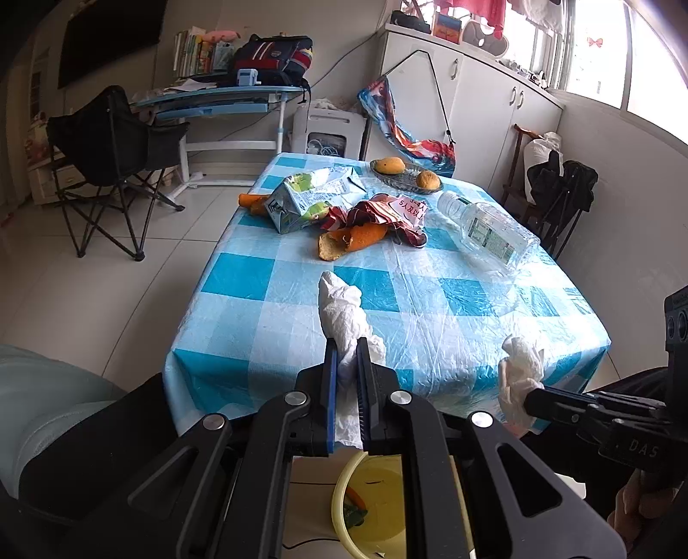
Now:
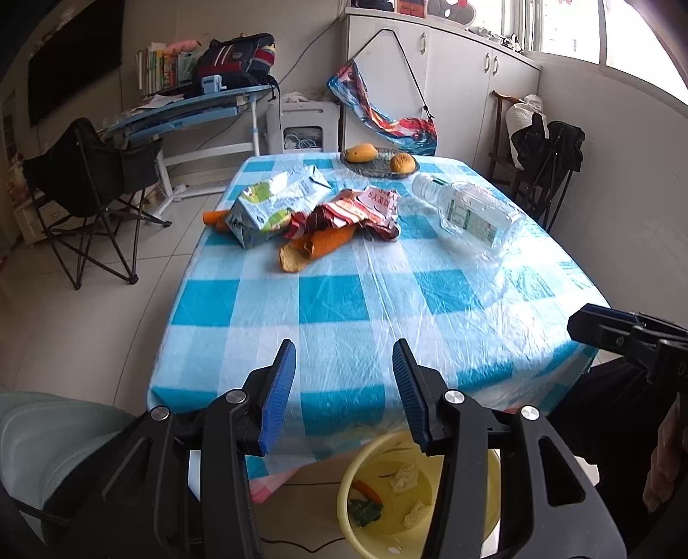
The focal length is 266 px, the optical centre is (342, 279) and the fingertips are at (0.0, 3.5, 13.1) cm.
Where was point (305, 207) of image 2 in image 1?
[342, 203]
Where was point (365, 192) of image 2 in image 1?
[397, 200]
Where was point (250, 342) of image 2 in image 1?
[285, 317]
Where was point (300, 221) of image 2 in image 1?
[337, 214]
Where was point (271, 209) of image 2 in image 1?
[311, 200]
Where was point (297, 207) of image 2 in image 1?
[334, 202]
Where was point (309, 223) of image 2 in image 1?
[348, 217]
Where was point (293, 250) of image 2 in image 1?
[329, 240]
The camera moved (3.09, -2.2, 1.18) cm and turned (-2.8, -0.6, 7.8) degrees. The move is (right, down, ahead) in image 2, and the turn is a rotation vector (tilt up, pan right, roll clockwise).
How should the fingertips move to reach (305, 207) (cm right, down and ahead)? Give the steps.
In image 1: (342, 203)
Lens distortion: small
Corrected for the turn = (342, 203) rotated by (2.8, 0.6, -7.8) degrees = (333, 189)
Parallax in x = 333 − 305 = 28 px
Pixels from centre = 333 − 342 = -9 px
Depth = (focal length × move right − pixels from centre × move ahead) / parallax = (266 × 3.09 − (-9) × 1.18) / 28 = (821.94 − (-10.62)) / 28 = 832.56 / 28 = 29.7 cm
Right of the camera ≈ -4.2 cm
Down from the camera ≈ -8.4 cm
From the fingertips = (right, down, depth) − fingertips = (-4.2, -8.4, 29.7) − (0.0, 3.5, 13.1) = (-4.2, -11.9, 16.6) cm
Between the fingers? no
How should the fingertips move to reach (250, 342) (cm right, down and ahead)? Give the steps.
In image 1: (285, 317)
Lens distortion: too large to triangulate
Estimated depth ≈ 18.2 cm
Right of the camera ≈ -6.7 cm
Down from the camera ≈ 4.6 cm
From the fingertips = (right, down, depth) − fingertips = (-6.7, 4.6, 18.2) − (0.0, 3.5, 13.1) = (-6.7, 1.1, 5.1) cm
Between the fingers? no
